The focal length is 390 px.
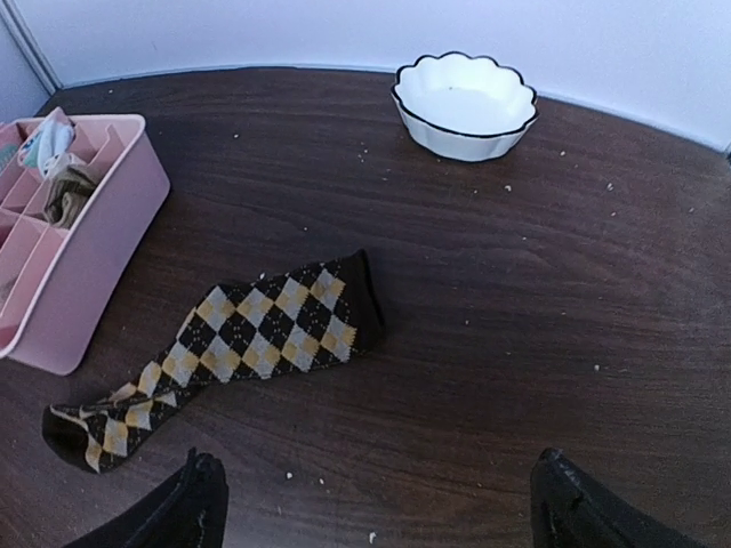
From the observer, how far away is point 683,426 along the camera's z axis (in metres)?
0.218

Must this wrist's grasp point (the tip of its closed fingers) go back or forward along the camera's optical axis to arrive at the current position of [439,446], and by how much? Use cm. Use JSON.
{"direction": "forward", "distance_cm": 13.9}

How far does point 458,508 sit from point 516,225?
22.5 cm

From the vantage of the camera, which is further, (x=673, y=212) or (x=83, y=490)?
(x=673, y=212)

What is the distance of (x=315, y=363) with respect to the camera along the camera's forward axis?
0.844ft

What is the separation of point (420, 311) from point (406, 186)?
4.62 inches

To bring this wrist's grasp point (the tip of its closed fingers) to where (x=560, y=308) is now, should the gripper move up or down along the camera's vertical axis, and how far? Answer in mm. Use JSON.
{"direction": "up", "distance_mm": 26}

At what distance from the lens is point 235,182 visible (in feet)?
1.139

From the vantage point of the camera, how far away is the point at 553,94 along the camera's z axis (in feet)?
1.345

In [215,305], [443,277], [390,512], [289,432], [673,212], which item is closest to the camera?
[390,512]

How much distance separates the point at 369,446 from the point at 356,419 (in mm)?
20

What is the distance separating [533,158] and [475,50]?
15.9 cm

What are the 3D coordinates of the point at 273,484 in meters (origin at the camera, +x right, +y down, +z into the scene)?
(-0.064, 0.140, 0.223)

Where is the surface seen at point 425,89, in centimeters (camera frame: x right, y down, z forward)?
(5.6, -18.8, 36.9)

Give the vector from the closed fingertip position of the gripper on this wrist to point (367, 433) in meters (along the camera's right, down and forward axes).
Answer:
(-0.004, 0.051, 0.146)

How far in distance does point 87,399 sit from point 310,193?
0.872ft

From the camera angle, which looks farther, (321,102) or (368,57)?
(368,57)

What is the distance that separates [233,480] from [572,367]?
0.824 ft

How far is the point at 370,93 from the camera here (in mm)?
404

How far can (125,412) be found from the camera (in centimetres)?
23.8

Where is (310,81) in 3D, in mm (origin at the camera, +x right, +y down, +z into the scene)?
(-73, -226, 422)

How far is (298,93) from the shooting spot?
41.0 cm

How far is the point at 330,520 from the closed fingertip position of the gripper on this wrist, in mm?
160

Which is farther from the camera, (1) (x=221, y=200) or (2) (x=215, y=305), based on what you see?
(1) (x=221, y=200)

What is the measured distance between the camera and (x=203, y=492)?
8.2 centimetres

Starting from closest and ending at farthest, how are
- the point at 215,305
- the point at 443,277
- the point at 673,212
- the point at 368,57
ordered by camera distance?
1. the point at 215,305
2. the point at 443,277
3. the point at 673,212
4. the point at 368,57

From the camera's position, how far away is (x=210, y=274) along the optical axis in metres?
0.300
